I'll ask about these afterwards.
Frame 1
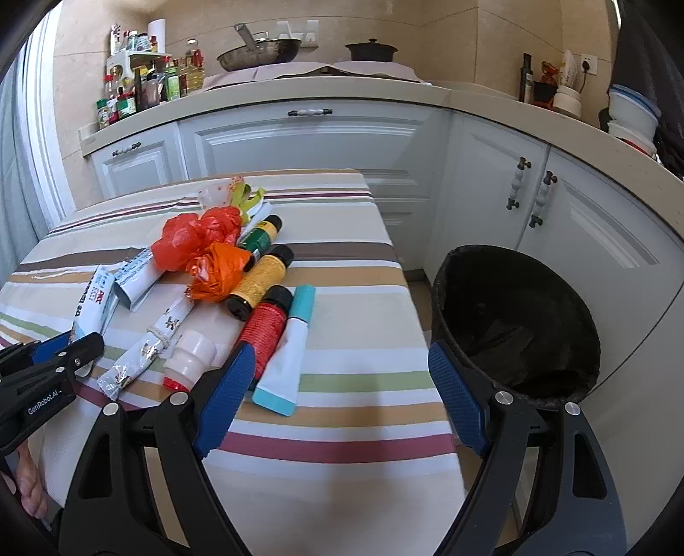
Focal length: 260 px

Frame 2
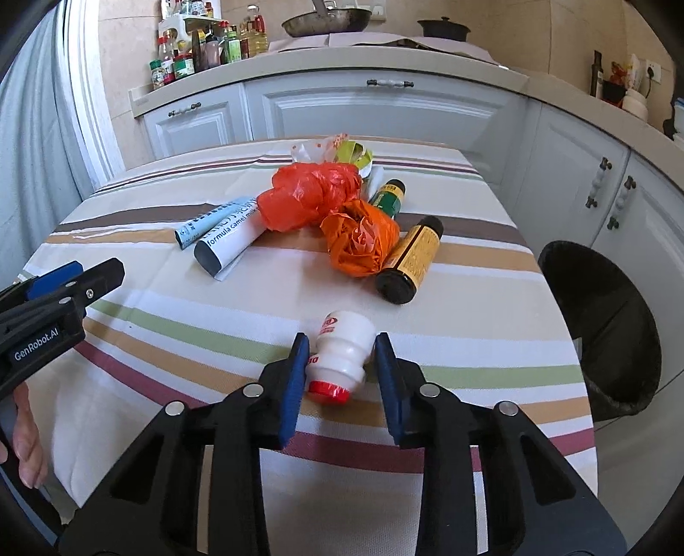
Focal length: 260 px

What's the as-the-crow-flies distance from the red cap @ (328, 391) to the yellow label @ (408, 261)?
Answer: 80 mm.
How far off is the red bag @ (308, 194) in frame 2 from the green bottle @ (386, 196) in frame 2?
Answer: 68 mm.
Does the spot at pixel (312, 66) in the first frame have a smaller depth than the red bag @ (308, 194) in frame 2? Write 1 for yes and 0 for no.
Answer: 0
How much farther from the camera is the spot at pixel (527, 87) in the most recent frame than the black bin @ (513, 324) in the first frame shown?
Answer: 60 mm.
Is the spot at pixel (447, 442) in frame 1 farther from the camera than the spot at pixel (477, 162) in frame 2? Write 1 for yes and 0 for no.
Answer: 0
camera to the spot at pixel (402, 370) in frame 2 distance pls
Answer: 92 mm.
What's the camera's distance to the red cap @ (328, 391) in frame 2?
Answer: 98 mm.
